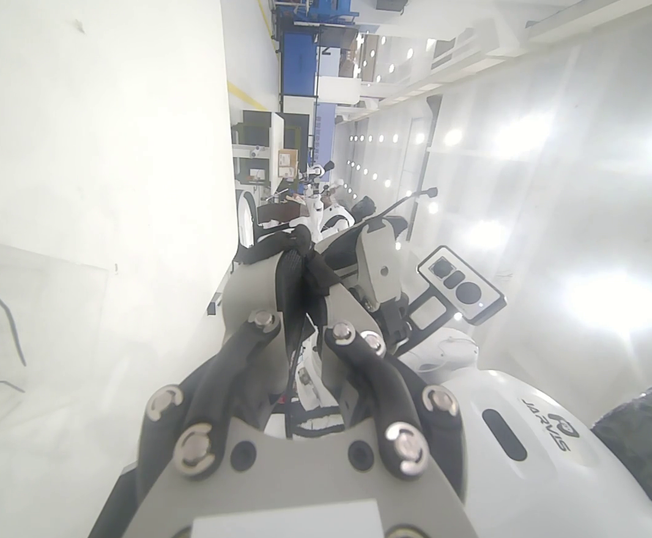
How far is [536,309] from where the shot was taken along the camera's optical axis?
3.810 metres

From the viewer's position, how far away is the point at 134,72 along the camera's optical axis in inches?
10.97

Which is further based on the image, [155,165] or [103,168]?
[155,165]

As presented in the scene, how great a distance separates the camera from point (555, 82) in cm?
363.1

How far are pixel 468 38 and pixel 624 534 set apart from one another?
6306 millimetres

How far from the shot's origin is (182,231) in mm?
417

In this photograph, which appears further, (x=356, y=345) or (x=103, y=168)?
(x=103, y=168)

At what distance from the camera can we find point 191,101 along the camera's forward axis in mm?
422

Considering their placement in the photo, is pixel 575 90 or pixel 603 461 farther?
pixel 575 90

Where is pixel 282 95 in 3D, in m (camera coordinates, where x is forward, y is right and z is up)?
(5.129, -0.870, 3.373)

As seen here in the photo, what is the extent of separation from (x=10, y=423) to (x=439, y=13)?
624.2cm

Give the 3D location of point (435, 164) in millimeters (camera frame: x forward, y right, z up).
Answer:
(5618, 2189, 2124)

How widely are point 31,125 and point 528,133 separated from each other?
16.888 feet

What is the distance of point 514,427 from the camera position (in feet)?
1.282

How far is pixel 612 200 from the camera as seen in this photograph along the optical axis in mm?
3054

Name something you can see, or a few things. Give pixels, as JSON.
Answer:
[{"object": "black cover", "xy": [649, 473]}]

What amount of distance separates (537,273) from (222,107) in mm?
4411

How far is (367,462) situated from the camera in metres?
0.063
